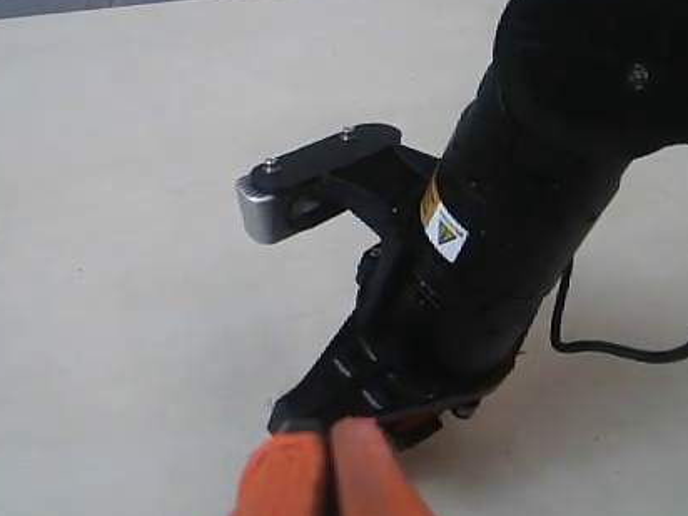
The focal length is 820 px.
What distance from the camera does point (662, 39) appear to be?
205mm

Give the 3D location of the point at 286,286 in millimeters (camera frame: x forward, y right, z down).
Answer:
(473, -33, 16)

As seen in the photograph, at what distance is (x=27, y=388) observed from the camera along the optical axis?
41.3 centimetres

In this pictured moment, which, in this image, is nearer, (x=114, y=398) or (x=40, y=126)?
(x=114, y=398)

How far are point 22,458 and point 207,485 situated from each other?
0.089 metres

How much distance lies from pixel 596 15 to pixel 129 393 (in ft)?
0.986

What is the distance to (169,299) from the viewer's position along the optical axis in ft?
1.505

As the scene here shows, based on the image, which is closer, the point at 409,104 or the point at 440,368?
the point at 440,368

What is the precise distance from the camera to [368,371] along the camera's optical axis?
31.6 centimetres

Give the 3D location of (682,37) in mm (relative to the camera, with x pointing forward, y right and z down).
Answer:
(204, 82, -54)

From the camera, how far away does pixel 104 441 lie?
398 millimetres

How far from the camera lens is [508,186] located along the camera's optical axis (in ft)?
0.825

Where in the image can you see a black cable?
(662, 356)

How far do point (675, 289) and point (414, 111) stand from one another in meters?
0.213

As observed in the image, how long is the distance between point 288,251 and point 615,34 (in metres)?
0.306

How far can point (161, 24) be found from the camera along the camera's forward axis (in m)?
0.633

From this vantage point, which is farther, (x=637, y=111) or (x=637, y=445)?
(x=637, y=445)

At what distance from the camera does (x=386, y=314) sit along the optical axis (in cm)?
31.0
